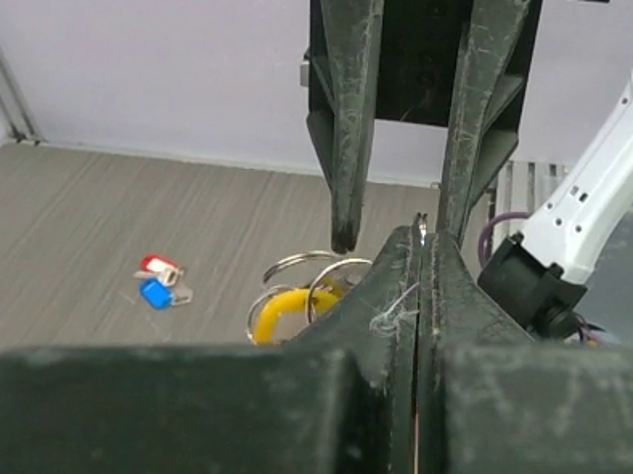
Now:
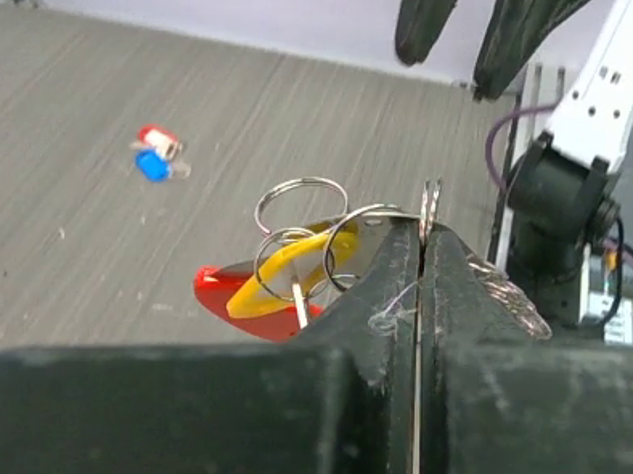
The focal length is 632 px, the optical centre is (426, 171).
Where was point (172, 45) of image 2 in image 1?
[168, 172]
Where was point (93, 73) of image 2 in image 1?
[95, 206]
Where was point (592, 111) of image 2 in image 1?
[560, 222]
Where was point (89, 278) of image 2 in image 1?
hidden
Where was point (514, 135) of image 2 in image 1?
[492, 233]
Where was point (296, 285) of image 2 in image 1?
hidden
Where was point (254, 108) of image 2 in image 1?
[248, 228]
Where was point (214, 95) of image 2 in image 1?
[209, 218]
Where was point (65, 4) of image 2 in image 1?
[64, 138]
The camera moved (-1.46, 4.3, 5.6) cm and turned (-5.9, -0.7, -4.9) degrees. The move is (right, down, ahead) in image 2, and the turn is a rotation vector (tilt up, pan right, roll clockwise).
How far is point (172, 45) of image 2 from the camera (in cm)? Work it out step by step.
Match in image 1: (168, 172)
Lens distortion: small
With the camera's turn undone = (168, 172) rotated by (5.9, 0.7, 4.9) degrees = (179, 85)
Parallax in y = 85 - 45 = 40 px
Pixels from centre = 85 - 171 = -86 px
Depth = (focal length · move down - pixels from centre · move ahead) / parallax = (632 · 4.3 - (-86) · 5.6) / 40 = (2717.6 - (-481.6)) / 40 = 3199.2 / 40 = 80.0 cm
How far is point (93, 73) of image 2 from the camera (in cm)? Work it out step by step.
Match in image 1: (95, 206)
Lens distortion: small
With the camera's turn undone = (95, 206) rotated by (5.9, 0.7, 4.9) degrees = (105, 113)
Parallax in y = 113 - 73 = 40 px
Pixels from centre = 113 - 171 = -58 px
Depth = (focal length · move down - pixels from centre · move ahead) / parallax = (632 · 4.3 - (-58) · 5.6) / 40 = (2717.6 - (-324.8)) / 40 = 3042.4 / 40 = 76.1 cm
